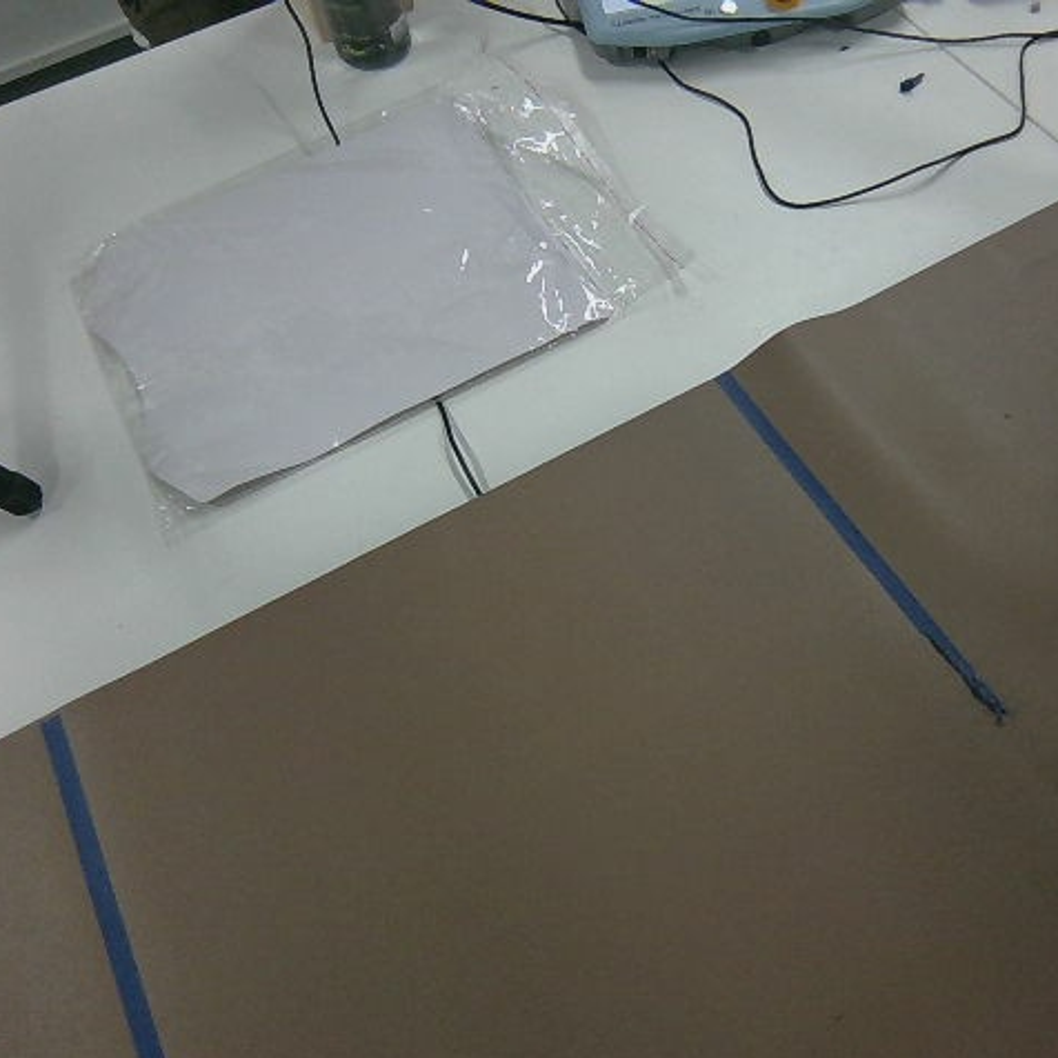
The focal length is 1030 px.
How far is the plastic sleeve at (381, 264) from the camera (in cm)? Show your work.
Real size ≈ 41.0 cm
Edges: (127, 385), (603, 160)
Size in pixels = √((603 − 127)² + (385 − 160)²) = 526 px
Depth = focal length × real size / size in pixels = 1030 × 41.0 / 526 = 80.3 cm
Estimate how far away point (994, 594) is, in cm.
53.4
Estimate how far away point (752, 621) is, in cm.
53.1
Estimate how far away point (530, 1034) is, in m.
0.439
